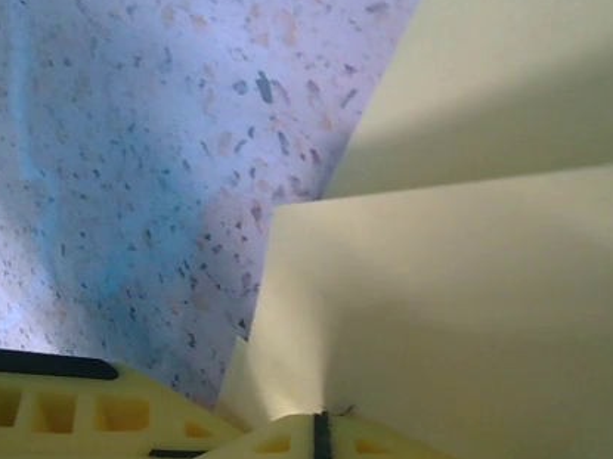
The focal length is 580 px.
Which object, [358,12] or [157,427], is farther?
[157,427]

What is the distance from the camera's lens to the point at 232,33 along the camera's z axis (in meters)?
0.096

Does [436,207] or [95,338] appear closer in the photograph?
[436,207]

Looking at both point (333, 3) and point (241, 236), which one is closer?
point (333, 3)

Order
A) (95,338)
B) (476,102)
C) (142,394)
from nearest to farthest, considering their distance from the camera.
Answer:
(476,102) < (142,394) < (95,338)

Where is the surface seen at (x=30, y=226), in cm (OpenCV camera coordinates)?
(-8.4, -0.1, 17.6)

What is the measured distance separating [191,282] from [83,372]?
28mm

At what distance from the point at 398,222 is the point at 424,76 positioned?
1.9cm

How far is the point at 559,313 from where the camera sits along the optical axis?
0.066 metres

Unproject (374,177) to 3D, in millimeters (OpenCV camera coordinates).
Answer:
(10, -7, 82)

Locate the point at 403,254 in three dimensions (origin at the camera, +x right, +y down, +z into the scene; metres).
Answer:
(0.013, 0.003, 0.078)

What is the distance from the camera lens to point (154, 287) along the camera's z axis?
0.133 m

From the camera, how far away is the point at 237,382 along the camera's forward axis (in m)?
0.117

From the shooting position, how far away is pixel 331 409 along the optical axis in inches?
3.72

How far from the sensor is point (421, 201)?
75 mm

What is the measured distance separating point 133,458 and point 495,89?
85mm

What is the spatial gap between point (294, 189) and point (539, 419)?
0.161 ft

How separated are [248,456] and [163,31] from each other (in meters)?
0.077

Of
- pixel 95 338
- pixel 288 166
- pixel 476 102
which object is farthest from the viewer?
pixel 95 338

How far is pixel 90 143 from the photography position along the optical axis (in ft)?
0.453

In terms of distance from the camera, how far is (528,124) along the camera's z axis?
66mm

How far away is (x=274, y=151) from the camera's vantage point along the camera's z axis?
9.6 centimetres

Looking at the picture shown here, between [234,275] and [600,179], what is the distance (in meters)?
0.069
